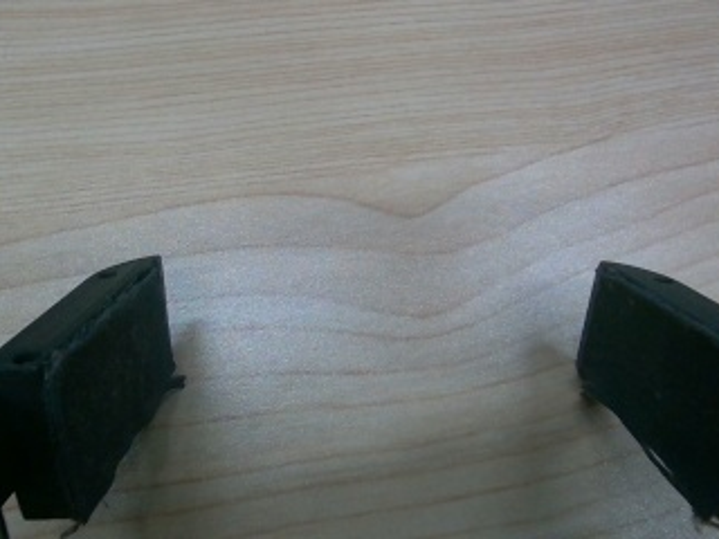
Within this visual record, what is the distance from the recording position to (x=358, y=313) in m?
0.108

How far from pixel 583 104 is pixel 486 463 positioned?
0.101 m

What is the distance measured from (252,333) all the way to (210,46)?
91mm

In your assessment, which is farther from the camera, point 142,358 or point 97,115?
point 97,115

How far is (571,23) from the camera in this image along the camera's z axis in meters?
0.153

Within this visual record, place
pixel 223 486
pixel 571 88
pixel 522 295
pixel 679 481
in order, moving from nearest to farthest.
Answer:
pixel 679 481 < pixel 223 486 < pixel 522 295 < pixel 571 88

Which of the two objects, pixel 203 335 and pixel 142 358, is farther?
pixel 203 335

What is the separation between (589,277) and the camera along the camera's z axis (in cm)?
11.5

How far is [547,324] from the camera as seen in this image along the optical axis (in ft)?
0.357

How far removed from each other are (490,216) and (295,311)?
0.053 m

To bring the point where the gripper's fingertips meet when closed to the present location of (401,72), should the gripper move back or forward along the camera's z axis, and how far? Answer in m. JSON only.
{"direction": "forward", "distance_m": 0.027}

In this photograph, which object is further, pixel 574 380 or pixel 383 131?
pixel 383 131

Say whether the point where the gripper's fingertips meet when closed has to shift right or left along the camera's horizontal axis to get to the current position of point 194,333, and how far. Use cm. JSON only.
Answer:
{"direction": "left", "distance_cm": 3.9}

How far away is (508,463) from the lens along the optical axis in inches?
3.78

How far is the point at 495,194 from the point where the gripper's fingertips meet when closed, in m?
0.042

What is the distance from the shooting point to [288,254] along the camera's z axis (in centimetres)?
11.3

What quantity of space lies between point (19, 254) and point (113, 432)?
6.5 cm

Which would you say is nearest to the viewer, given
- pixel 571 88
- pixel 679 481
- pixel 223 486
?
pixel 679 481

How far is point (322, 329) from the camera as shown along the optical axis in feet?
0.347

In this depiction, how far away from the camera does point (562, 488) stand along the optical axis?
9.5 cm

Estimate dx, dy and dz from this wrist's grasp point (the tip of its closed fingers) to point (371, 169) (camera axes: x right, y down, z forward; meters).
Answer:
(0.000, -0.033, 0.011)

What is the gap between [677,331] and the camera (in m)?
0.068

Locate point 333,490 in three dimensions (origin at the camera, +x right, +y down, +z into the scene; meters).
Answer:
(-0.005, 0.042, 0.092)

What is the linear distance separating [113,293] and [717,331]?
83 millimetres

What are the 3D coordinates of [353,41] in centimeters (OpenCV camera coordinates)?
(-0.2, -6.8, 14.6)

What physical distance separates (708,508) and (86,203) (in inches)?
5.23

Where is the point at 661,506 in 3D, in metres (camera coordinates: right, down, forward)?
(0.056, 0.044, 0.094)
